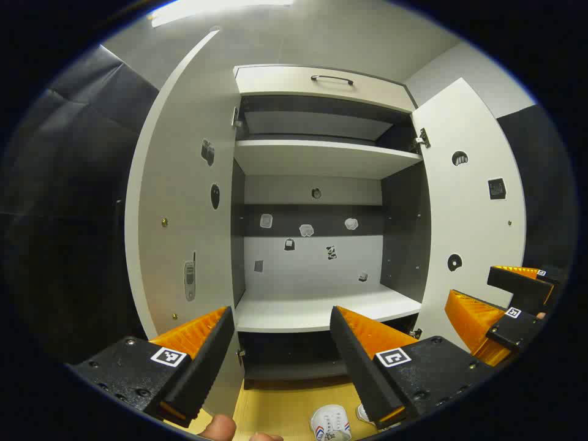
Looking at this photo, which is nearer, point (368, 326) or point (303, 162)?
point (368, 326)

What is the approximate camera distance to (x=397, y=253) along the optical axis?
55.4 cm

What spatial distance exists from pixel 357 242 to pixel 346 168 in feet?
0.92

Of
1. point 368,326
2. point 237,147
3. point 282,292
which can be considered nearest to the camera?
point 368,326

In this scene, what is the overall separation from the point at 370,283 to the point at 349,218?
0.917 ft

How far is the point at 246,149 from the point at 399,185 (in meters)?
0.47

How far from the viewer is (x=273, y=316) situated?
415 mm

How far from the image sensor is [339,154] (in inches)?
17.73

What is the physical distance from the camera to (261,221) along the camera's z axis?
24.16 inches

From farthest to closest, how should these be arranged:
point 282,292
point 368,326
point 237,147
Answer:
1. point 282,292
2. point 237,147
3. point 368,326

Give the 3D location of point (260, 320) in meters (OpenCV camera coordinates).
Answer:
(-0.075, 0.263, 0.396)

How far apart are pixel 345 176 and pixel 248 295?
0.55 meters

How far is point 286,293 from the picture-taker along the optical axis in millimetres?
599

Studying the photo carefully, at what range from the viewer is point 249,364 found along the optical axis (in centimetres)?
39.2

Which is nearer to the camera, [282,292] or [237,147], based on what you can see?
[237,147]

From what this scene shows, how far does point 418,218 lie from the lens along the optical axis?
0.46 metres

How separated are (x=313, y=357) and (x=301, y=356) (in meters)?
0.04

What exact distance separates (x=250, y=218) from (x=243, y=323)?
0.36 m

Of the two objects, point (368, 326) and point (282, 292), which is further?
point (282, 292)

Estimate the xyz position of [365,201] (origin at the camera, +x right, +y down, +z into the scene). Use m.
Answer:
(0.253, -0.074, 0.653)

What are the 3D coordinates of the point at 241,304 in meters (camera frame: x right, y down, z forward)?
(-0.144, 0.265, 0.487)

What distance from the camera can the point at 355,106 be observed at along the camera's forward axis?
46.3 cm

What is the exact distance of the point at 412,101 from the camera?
437mm
